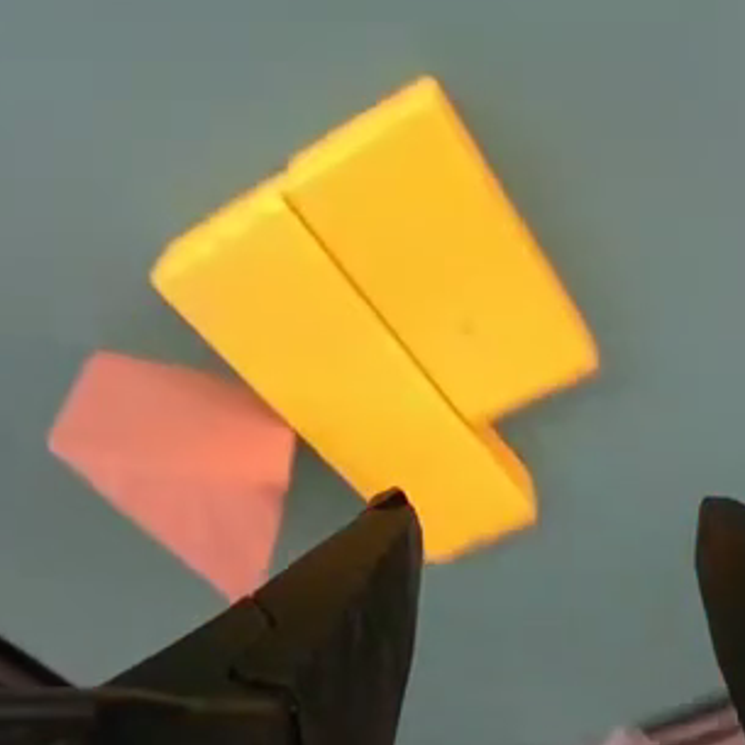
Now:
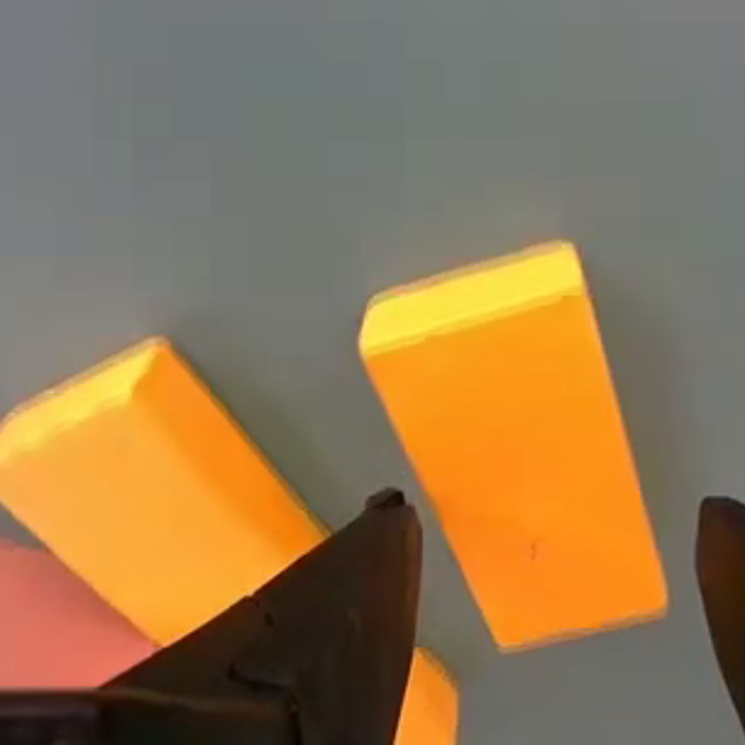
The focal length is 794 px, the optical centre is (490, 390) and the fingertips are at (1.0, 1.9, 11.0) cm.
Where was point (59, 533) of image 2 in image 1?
[224, 337]
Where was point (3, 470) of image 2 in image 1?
[180, 279]
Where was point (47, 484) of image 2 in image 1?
[217, 291]
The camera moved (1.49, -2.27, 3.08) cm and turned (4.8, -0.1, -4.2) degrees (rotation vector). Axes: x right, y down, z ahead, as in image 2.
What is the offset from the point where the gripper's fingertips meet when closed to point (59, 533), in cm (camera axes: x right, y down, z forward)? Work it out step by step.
In image 1: (224, 337)
Lens distortion: small
With the camera's turn undone = (224, 337) rotated by (-4.8, 0.1, 4.2) degrees = (229, 384)
Shift in x = 229 - 59 = 170 px
Pixels from centre = 229 - 490 = -261 px
Depth = (focal length · move right - pixels from centre · move ahead) / shift = (794 · 1.49 - (-261) · 3.08) / 170 = (1183.06 - (-803.88)) / 170 = 1986.94 / 170 = 11.7 cm
Right of the camera = (x - centre x) · depth / focal length = (59 - 490) · 11.7 / 794 = -6.4 cm
Down from the camera = (y - centre y) · depth / focal length = (533 - 390) · 11.7 / 794 = 2.1 cm
Offset = (right, down, depth) - fingertips = (-6.4, 2.1, 11.7) - (1.0, 1.9, 11.0) = (-7.4, 0.2, 0.7) cm
Is that point where the fingertips would close? no
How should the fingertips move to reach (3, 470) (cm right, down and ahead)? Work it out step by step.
In image 1: (180, 279)
Lens distortion: small
With the camera's turn undone = (180, 279) rotated by (-4.8, 0.1, 4.2) degrees = (191, 324)
Shift in x = 191 - 3 = 188 px
Pixels from centre = 191 - 490 = -299 px
Depth = (focal length · move right - pixels from centre · move ahead) / shift = (794 · 1.49 - (-299) · 3.08) / 188 = (1183.06 - (-920.92)) / 188 = 2103.98 / 188 = 11.2 cm
Right of the camera = (x - centre x) · depth / focal length = (3 - 490) · 11.2 / 794 = -6.9 cm
Down from the camera = (y - centre y) · depth / focal length = (470 - 390) · 11.2 / 794 = 1.1 cm
Offset = (right, down, depth) - fingertips = (-6.9, 1.1, 11.2) - (1.0, 1.9, 11.0) = (-7.9, -0.8, 0.2) cm
Is that point where the fingertips would close? no
